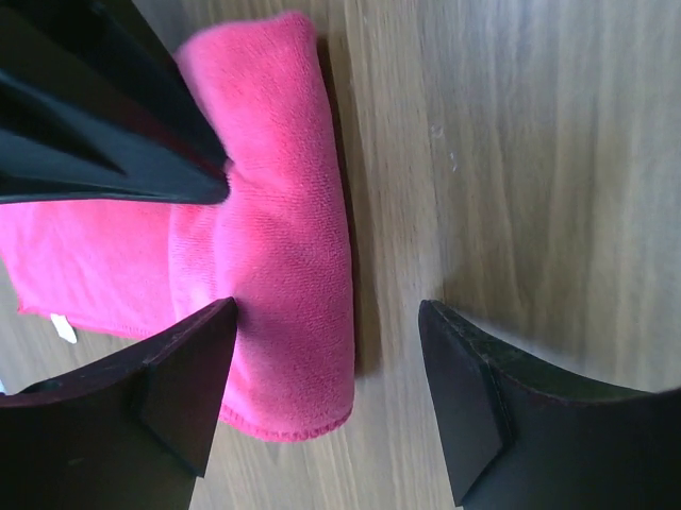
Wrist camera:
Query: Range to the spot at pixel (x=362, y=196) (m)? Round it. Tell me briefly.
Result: About 0.16m from the camera.
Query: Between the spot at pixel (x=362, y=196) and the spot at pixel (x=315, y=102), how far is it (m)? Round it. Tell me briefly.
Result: Around 0.04m.
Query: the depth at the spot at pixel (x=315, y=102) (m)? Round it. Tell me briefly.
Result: 0.14m from the camera.
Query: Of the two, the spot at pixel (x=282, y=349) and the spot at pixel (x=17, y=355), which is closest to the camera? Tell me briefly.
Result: The spot at pixel (x=282, y=349).
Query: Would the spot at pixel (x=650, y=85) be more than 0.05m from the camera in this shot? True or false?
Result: True
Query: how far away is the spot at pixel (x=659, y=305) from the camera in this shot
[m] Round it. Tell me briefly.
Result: Close to 0.12m.
